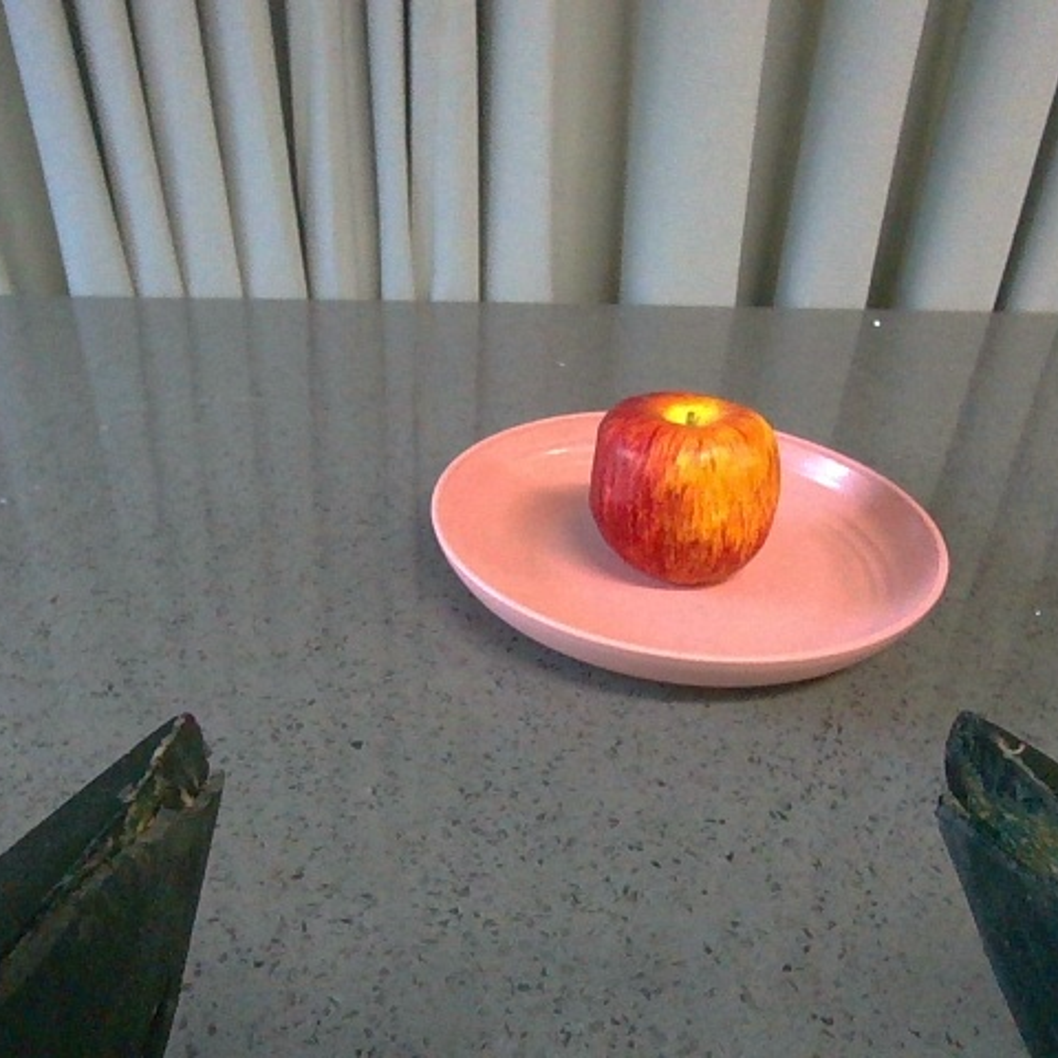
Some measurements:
Would a ruler show the apple as wider than 15 cm?
No.
Give me the depth of the plate. Tell me briefly.
Looks like 33.8 cm.
I want to know how far the plate at <847, 574> is from the apple at <686, 472>. Answer in a sentence.
That's roughly 9.4 cm.
